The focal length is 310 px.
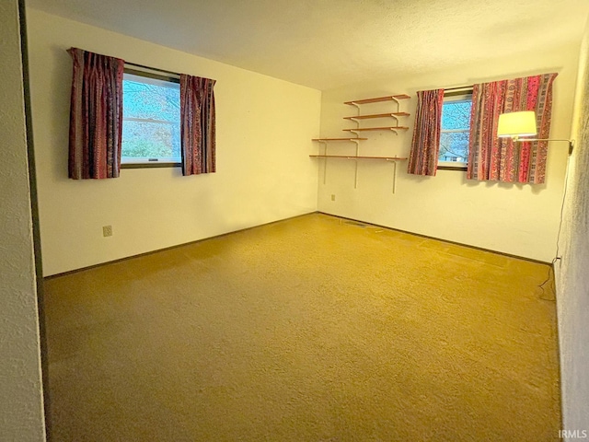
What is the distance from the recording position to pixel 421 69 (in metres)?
4.05

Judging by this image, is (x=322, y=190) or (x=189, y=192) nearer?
(x=189, y=192)

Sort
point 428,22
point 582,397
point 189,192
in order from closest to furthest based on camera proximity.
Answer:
1. point 582,397
2. point 428,22
3. point 189,192

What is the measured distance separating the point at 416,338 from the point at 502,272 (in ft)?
6.02

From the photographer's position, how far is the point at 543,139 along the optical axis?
318 centimetres

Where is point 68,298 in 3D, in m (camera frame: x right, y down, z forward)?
(-1.83, 0.63, 2.53)

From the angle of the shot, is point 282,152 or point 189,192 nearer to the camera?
point 189,192

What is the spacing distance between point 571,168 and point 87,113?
14.1ft

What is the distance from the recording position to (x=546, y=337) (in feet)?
6.91

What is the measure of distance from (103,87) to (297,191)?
10.7 feet

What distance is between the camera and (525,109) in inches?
133

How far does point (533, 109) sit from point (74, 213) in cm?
482

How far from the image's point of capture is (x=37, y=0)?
2465 mm

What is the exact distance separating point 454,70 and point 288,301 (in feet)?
11.8

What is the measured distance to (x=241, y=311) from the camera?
2377 millimetres

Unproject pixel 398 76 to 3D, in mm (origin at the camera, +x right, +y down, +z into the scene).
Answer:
(1482, -2061, 4469)

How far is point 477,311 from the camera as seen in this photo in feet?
8.03

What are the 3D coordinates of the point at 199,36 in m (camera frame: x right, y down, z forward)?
(-0.95, -1.84, 3.11)

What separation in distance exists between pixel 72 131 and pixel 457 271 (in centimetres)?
398

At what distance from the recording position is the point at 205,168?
389 centimetres

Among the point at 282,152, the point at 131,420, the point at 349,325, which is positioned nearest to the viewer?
the point at 131,420

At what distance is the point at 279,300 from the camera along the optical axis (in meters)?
2.56

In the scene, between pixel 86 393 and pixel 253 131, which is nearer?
pixel 86 393
